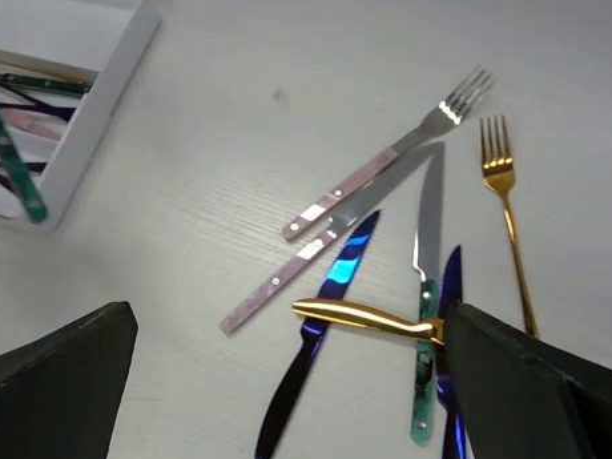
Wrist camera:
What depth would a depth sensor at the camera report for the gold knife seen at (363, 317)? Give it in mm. 391 millimeters
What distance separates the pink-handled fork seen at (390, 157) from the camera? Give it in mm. 436 millimeters
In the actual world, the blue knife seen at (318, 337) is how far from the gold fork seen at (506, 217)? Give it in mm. 170 millimeters
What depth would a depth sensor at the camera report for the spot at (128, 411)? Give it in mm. 400 millimeters
